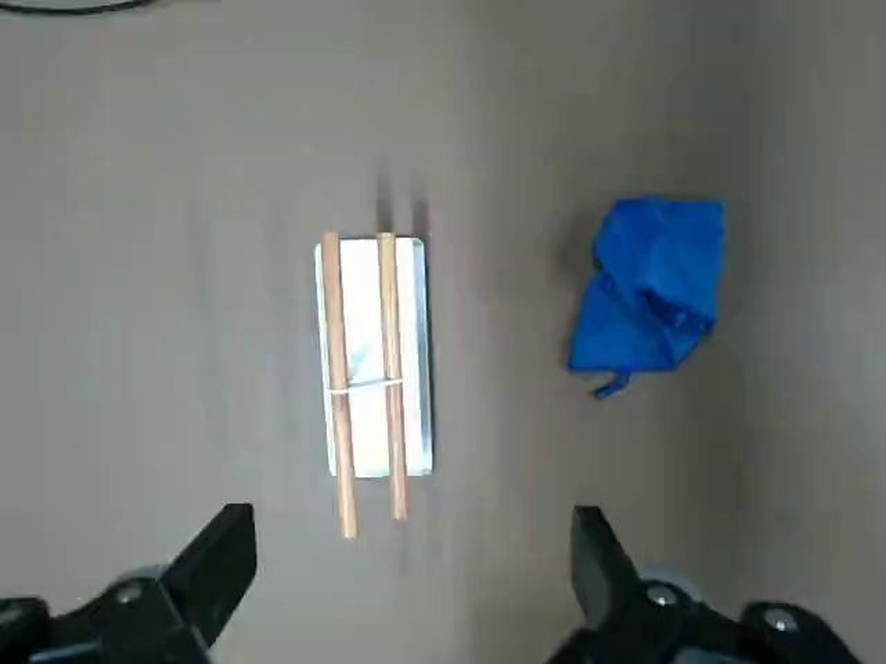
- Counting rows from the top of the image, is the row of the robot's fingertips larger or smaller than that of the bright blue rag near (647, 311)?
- larger
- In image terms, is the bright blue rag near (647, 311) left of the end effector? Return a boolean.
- false
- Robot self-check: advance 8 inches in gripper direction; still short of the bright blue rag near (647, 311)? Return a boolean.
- true
